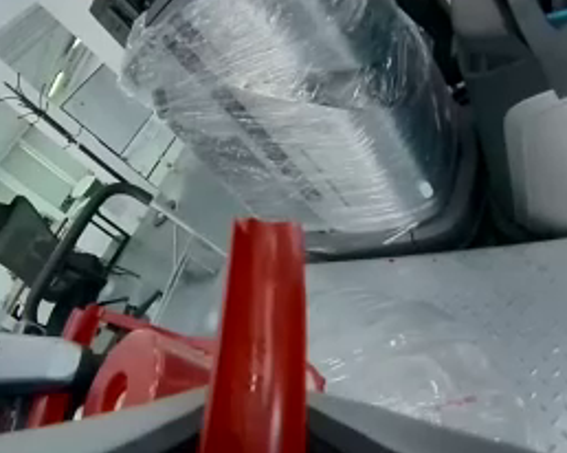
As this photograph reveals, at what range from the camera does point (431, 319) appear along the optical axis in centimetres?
77.4

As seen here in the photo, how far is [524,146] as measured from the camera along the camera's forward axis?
560 millimetres

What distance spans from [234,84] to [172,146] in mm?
3458

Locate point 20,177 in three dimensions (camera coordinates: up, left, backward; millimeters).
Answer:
(948, 4982, -5267)

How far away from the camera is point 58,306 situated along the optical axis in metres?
1.678

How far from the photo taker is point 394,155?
2.522 ft

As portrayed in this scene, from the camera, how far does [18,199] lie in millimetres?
1496

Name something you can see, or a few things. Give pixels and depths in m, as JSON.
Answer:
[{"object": "red cap", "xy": [130, 372], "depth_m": 0.130}]

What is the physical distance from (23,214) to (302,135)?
5.433ft

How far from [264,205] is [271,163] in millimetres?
223

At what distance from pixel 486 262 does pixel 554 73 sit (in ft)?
1.598

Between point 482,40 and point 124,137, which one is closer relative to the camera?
point 482,40

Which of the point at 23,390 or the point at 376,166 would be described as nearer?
the point at 23,390

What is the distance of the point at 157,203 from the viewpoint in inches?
37.17

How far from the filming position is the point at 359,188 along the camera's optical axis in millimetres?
849

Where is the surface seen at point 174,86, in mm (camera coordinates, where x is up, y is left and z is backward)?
(349, 268, -769)

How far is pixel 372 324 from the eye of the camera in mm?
872

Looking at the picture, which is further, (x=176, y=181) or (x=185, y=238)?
(x=176, y=181)
